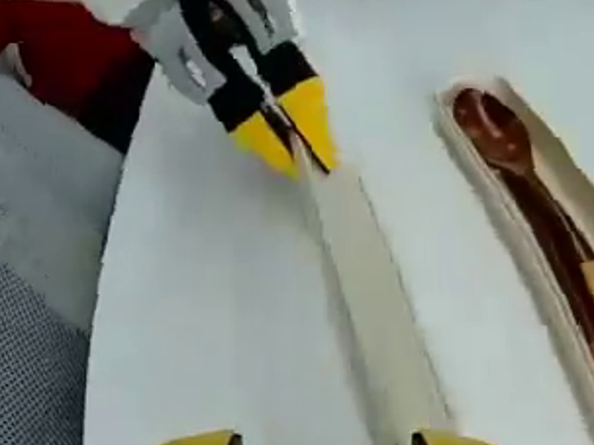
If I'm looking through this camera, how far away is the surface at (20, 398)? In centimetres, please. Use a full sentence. In camera coordinates, the surface at (20, 398) has a depth of 19.8 centimetres.
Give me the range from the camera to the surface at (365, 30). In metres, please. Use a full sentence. Measured from the camera, the surface at (365, 30) is 0.370 metres away.
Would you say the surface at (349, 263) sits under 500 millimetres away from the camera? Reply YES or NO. YES
